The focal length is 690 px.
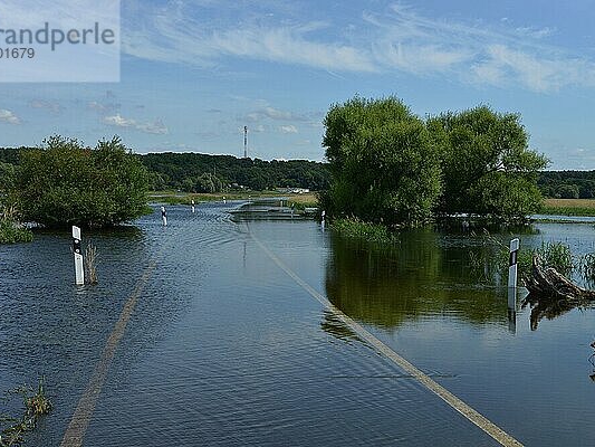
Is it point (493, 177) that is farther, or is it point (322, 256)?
point (493, 177)

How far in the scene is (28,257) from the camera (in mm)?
20162

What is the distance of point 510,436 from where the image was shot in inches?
221

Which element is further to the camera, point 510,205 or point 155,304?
point 510,205

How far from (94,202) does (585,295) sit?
26.8m

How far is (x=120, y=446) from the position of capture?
17.1ft

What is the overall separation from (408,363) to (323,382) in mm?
1294

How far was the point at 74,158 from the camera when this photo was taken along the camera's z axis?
116 feet

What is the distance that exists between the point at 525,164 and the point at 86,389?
5095cm

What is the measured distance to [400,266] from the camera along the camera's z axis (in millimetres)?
19030

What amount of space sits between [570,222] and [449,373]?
50.2 metres

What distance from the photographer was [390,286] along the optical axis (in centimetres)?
1469

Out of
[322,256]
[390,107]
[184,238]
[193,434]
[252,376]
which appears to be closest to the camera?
[193,434]

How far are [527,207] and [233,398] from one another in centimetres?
4960

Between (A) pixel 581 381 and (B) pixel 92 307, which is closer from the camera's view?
(A) pixel 581 381

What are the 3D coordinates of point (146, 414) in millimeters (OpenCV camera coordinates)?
(-1320, 1668, 6023)

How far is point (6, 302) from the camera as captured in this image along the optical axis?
11985mm

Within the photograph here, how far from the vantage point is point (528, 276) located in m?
14.1

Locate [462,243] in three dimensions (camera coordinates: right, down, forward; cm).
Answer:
(704, 83, 2952)

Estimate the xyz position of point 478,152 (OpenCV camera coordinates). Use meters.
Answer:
(13.85, -5.43, 53.06)

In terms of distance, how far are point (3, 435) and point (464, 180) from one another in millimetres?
51325

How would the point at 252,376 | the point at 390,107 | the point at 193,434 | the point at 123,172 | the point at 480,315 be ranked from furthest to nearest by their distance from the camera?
the point at 390,107, the point at 123,172, the point at 480,315, the point at 252,376, the point at 193,434

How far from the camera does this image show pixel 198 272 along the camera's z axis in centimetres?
1679
